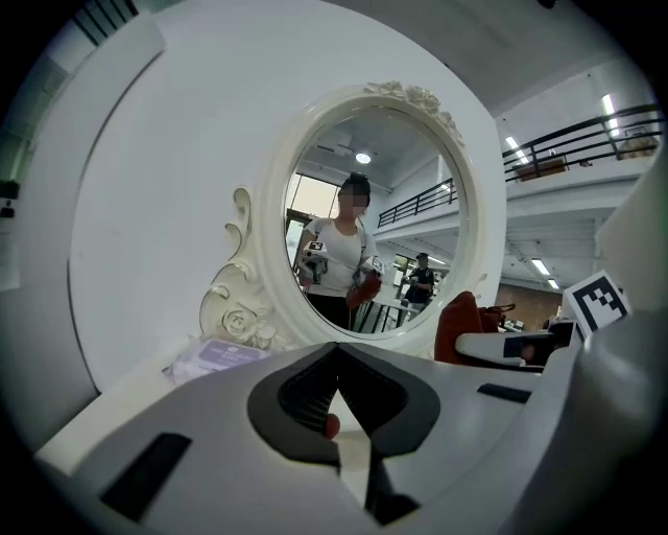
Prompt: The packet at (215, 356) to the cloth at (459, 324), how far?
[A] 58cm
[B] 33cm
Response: B

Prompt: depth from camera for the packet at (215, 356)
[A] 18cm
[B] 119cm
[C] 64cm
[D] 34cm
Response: A

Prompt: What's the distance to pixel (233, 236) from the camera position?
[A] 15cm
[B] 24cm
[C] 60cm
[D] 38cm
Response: B

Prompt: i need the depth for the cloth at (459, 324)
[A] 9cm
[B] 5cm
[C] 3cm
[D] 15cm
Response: D

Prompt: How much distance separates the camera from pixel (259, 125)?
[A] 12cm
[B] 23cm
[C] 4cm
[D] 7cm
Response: B

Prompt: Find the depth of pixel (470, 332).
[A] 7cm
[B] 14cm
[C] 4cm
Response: B

